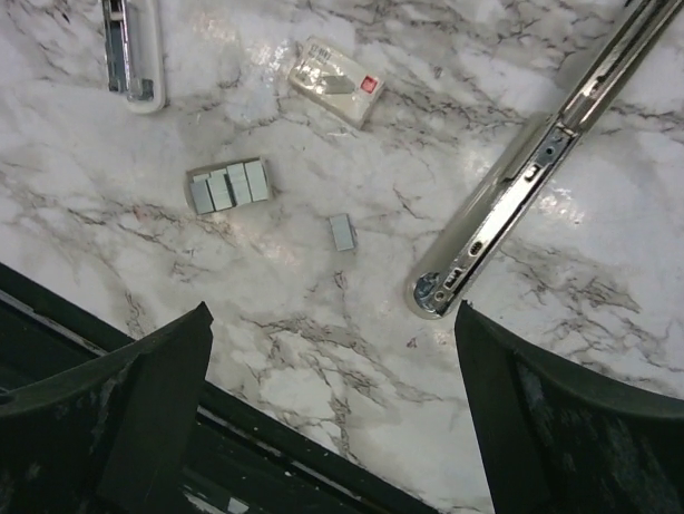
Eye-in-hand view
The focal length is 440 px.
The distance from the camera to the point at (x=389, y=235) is 30.0 centimeters.
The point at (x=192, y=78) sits 29.7 centimeters from the camera.
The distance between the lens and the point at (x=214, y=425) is 34.6 centimeters.
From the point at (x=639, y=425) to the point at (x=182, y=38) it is 32.6 centimeters.
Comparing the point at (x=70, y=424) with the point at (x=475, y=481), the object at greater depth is the point at (x=475, y=481).
